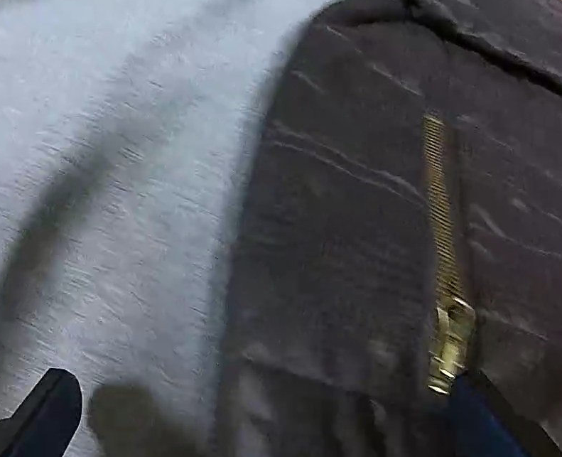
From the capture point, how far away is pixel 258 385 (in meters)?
0.128

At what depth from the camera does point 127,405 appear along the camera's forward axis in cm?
12.0

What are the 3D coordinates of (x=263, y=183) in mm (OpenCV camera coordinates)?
(-7, -17, 170)

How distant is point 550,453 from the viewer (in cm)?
6.7

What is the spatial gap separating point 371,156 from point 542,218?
0.089m

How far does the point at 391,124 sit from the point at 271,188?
0.065 m

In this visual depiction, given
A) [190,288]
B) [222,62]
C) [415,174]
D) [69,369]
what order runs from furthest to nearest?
[222,62]
[415,174]
[190,288]
[69,369]

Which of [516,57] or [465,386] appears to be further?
[516,57]

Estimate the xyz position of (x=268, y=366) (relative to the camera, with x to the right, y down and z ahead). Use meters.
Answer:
(-0.004, 0.043, 0.131)

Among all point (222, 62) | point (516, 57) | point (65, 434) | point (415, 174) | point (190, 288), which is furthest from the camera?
point (516, 57)

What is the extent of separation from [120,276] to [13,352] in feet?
0.150

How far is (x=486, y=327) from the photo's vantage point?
0.141 m

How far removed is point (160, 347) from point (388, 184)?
10.6 centimetres

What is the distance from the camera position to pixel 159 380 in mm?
126

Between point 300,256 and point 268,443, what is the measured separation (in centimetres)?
6.4

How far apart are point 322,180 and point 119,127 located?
87 mm

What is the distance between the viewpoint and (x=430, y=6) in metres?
0.270

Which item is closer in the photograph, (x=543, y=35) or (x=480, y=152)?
(x=480, y=152)

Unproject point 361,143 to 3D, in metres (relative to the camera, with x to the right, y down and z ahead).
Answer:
(0.034, -0.035, 0.179)

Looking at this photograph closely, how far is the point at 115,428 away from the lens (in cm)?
11.6

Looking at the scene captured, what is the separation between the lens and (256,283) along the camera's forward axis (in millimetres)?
147

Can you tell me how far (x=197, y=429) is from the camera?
12.1cm
